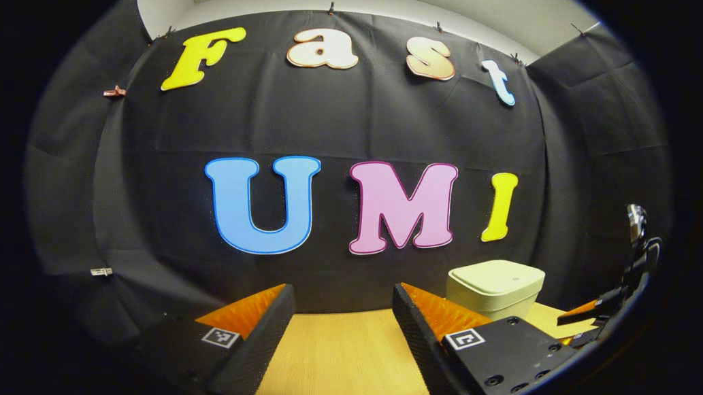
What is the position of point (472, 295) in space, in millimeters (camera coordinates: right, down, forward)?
(257, 236, 366)

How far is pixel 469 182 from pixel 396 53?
0.590m

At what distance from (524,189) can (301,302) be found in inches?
40.34

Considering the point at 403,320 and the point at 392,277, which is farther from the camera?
the point at 392,277

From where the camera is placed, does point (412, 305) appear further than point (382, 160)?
No

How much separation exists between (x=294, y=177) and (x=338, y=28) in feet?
2.187

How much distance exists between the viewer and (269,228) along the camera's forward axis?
58.0 cm

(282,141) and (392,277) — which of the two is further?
(392,277)

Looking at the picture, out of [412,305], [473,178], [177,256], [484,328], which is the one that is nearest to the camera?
[484,328]

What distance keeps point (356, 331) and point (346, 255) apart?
309mm

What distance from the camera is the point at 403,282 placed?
2.240 ft

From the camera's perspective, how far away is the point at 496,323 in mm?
69

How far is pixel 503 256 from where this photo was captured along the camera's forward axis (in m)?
0.751

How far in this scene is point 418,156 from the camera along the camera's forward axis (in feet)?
2.127

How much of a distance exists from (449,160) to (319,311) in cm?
73.3

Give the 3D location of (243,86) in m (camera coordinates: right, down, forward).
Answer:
(-0.330, -0.391, 0.532)

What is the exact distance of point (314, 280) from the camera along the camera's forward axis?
0.638 m

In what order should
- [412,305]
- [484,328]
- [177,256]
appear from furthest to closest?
[177,256]
[412,305]
[484,328]

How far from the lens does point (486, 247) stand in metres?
0.723

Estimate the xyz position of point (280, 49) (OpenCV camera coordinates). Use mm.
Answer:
(-232, -567, 545)

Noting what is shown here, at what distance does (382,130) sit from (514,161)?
1.942 ft

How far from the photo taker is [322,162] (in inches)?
23.79

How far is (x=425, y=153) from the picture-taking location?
65.0 centimetres
